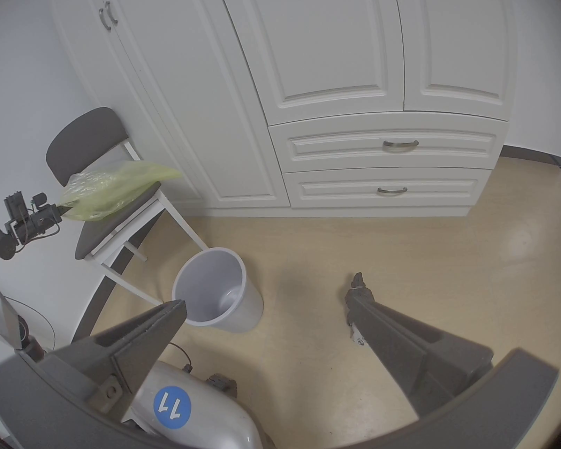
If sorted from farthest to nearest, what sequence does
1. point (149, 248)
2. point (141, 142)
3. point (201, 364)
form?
point (149, 248), point (141, 142), point (201, 364)

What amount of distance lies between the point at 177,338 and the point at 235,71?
3.079 ft

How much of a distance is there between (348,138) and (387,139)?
0.12 meters

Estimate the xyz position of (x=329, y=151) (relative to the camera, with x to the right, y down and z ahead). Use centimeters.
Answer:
(15.8, -22.9, 53.7)

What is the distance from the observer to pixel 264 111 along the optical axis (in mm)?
471

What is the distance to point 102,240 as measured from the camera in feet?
1.31

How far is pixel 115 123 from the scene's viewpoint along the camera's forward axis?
1.690ft

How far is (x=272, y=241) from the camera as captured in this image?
79.6 centimetres

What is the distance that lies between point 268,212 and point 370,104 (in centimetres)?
60.8

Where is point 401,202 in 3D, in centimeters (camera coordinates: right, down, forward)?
(46.7, -7.9, 62.6)

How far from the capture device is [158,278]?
78.9 cm

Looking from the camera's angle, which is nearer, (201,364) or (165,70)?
(165,70)

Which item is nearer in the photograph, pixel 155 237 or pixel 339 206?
pixel 339 206

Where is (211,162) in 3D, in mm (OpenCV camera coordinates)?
(-275, -249, 670)

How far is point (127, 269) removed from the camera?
2.890 feet

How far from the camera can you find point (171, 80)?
41.0cm

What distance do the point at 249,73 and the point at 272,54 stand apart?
8.2 centimetres

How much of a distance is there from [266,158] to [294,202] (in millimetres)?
231

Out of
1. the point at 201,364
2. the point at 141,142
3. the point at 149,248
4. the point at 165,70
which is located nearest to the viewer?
the point at 165,70

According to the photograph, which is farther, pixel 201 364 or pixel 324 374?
pixel 201 364

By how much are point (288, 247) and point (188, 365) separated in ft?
1.84

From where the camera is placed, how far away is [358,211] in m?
0.72

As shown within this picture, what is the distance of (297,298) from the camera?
607 mm
